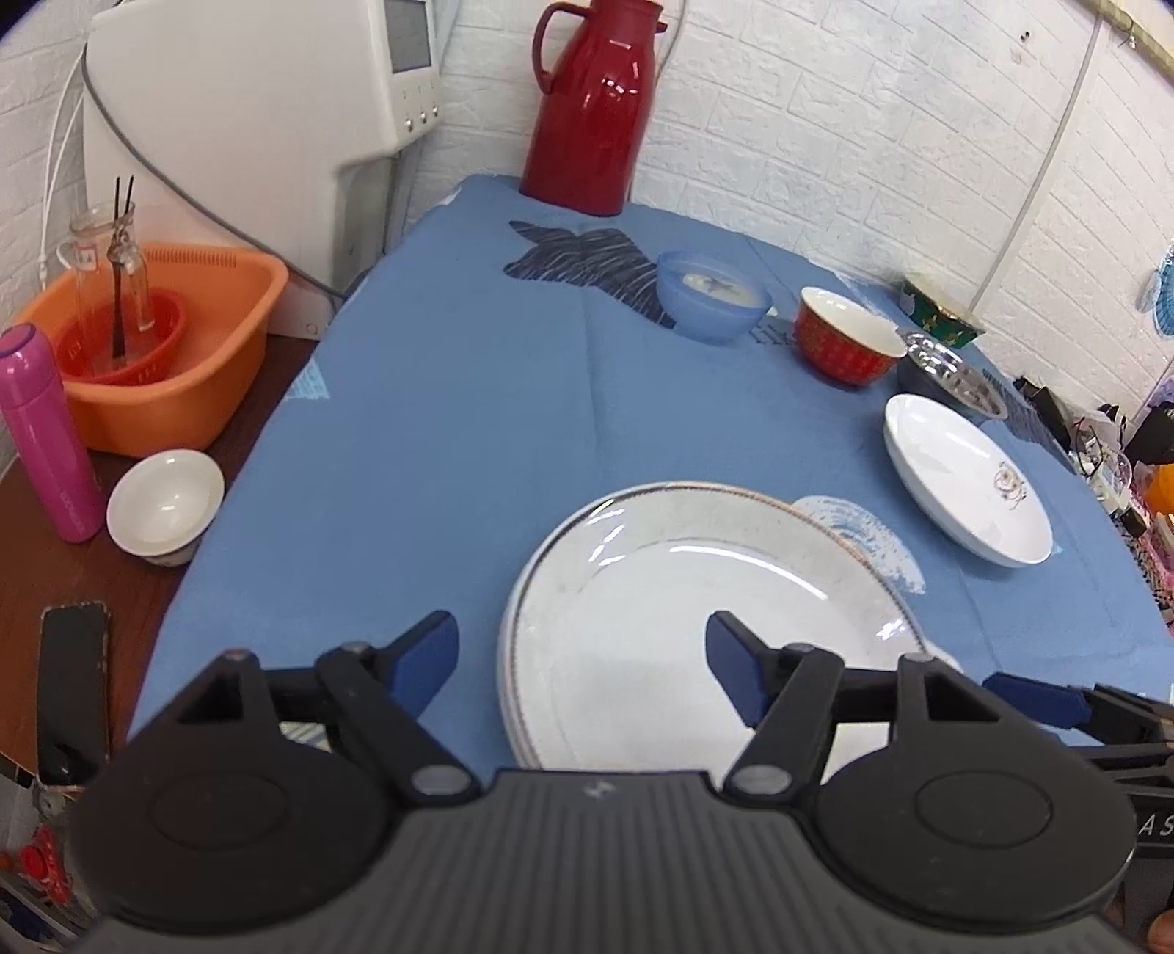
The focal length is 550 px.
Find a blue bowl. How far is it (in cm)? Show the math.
Pixel: (715, 303)
Opposite edges: (657, 283), (761, 318)
Size in the image = sqrt((761 - 657)^2 + (318 - 283)^2) = 110 px
Real size ≈ 8.7 cm
Distance = focal length * real size / size in the image = 550 * 8.7 / 110 = 43.5 cm
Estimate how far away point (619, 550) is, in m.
0.221
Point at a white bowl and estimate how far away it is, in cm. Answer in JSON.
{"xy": [161, 508], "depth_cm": 35.3}
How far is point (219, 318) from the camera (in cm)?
51.6
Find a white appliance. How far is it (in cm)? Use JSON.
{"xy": [279, 111], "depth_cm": 38.8}
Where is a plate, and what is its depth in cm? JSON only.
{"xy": [955, 472], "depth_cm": 40.5}
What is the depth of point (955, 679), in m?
0.080
